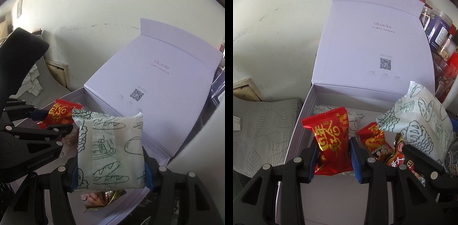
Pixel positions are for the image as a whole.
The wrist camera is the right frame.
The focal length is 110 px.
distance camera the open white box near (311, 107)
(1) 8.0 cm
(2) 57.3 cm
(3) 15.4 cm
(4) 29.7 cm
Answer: 3
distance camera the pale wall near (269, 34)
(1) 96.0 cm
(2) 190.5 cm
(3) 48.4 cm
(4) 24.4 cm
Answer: 4
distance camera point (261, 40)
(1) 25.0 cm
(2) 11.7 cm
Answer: 1
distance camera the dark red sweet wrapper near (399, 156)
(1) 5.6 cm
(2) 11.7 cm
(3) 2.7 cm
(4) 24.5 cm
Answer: 2
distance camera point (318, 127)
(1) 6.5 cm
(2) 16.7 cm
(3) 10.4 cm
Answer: 3
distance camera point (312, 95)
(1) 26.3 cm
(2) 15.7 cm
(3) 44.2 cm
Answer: 2
